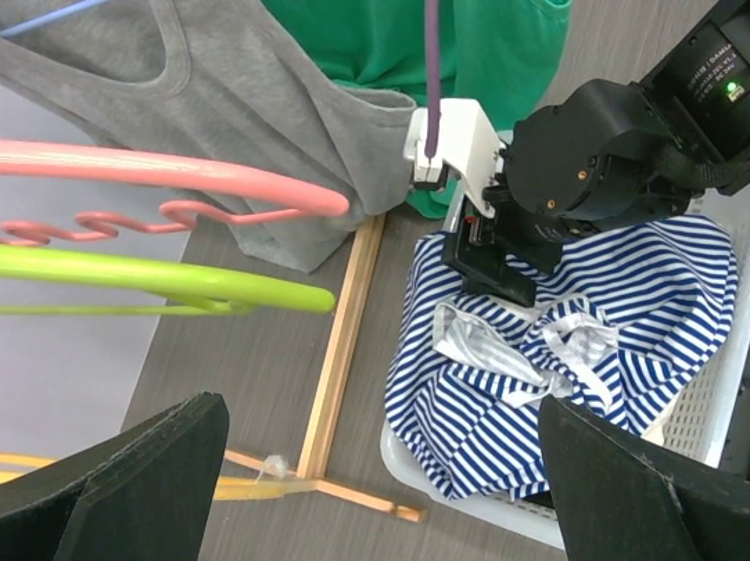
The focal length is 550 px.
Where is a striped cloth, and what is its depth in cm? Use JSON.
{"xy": [634, 310], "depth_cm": 44.4}
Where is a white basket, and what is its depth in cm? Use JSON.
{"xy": [695, 430], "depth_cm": 42.7}
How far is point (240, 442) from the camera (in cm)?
69.4
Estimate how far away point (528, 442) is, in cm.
43.2
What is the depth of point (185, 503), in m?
0.119
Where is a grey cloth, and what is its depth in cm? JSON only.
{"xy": [180, 76], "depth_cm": 35.8}
